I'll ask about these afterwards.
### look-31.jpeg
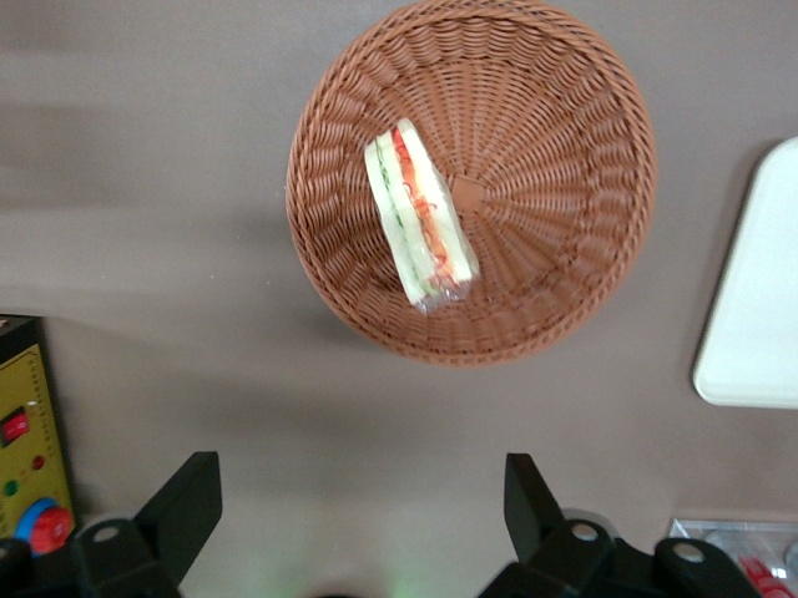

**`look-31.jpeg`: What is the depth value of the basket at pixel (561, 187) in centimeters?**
approx. 42 cm

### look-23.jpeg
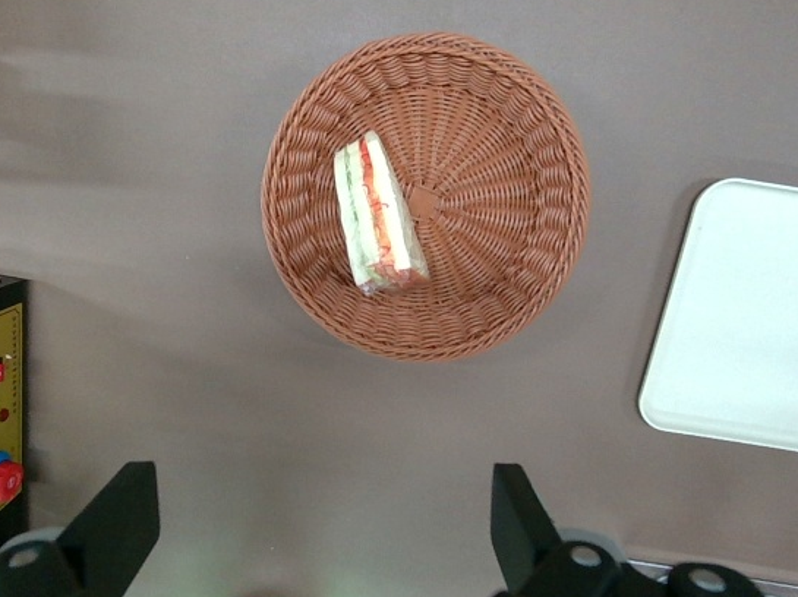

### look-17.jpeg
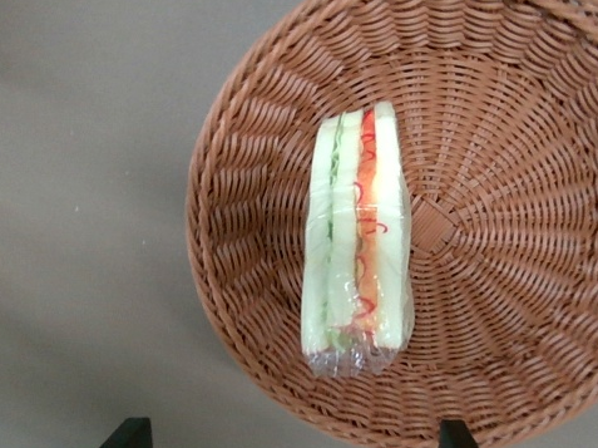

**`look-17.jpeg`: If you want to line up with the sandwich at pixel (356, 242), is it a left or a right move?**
right

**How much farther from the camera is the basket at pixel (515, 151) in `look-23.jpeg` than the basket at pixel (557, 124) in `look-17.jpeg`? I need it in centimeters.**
23 cm

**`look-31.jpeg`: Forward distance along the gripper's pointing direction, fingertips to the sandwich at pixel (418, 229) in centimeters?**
approx. 20 cm

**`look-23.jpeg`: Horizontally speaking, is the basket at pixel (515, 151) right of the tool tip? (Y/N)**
Y

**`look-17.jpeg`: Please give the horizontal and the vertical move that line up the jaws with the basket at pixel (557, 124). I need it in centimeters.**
right 15 cm and up 12 cm

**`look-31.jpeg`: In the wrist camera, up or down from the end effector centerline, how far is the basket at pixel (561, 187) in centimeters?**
up 11 cm

